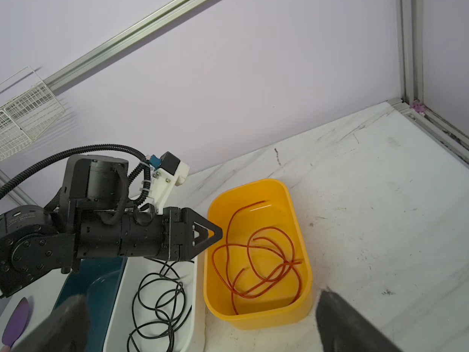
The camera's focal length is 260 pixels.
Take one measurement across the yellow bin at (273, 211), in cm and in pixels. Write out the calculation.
Physical size ≈ 17.6 cm
Edges: (204, 266), (304, 245)
Apparent size = √((304 − 204)² + (266 − 245)²) = 102 px
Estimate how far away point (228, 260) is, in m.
0.48
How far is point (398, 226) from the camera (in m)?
0.40
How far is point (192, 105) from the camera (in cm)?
67.5
